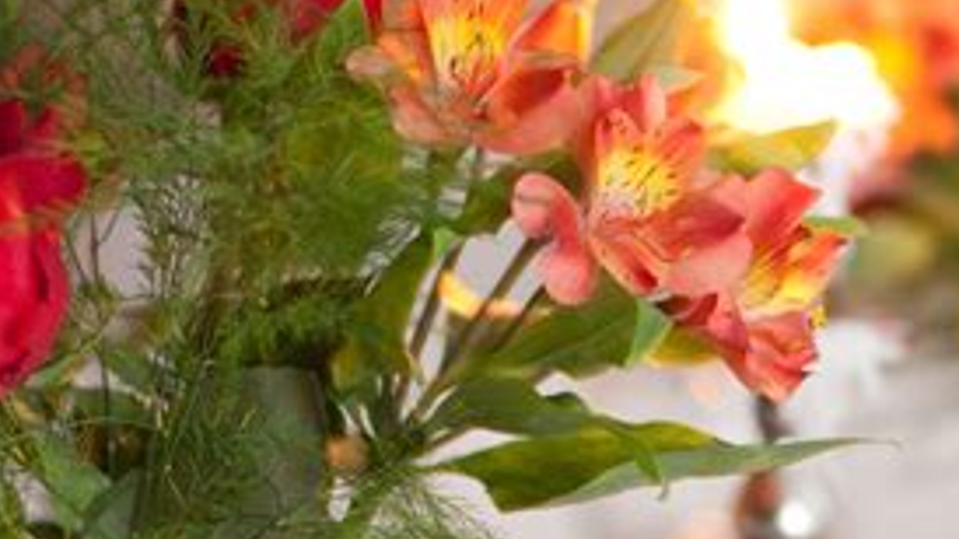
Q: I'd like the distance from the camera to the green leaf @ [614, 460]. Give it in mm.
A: About 1160 millimetres from the camera.
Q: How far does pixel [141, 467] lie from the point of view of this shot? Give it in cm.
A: Estimated at 115.0 centimetres.
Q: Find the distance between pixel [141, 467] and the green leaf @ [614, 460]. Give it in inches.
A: About 3.7 inches, straight-line.
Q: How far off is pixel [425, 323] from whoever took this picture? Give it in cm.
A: Roughly 117.0 centimetres.
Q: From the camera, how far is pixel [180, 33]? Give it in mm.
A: It's roughly 1150 millimetres from the lens.
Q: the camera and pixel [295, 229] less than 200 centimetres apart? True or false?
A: True
